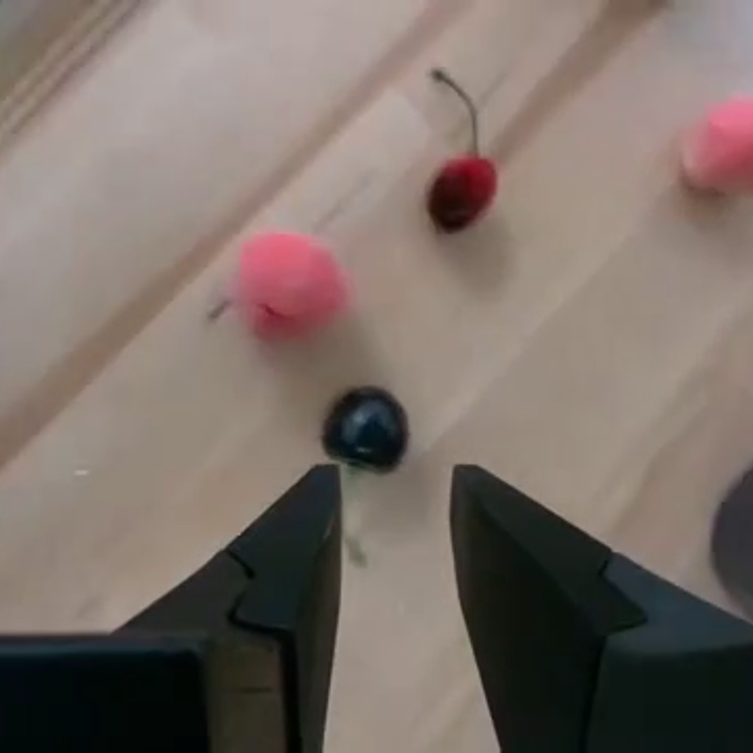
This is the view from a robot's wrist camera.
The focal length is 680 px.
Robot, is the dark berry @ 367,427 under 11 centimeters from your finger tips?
Yes.
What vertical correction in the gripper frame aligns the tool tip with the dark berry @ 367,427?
Down by 2.1 centimeters.
